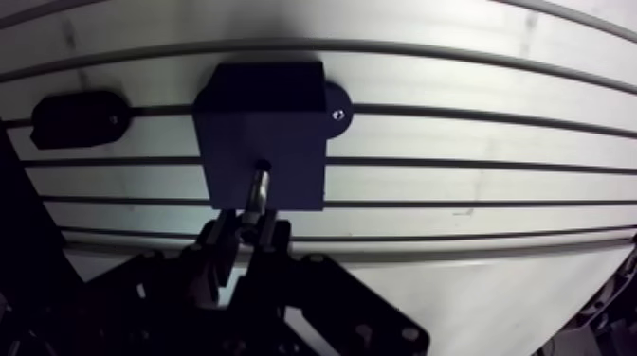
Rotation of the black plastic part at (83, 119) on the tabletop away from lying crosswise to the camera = 3°
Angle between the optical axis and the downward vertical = 40°
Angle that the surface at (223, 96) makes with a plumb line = 0°
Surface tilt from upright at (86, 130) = 75°
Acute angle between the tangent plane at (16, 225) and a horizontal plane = 85°
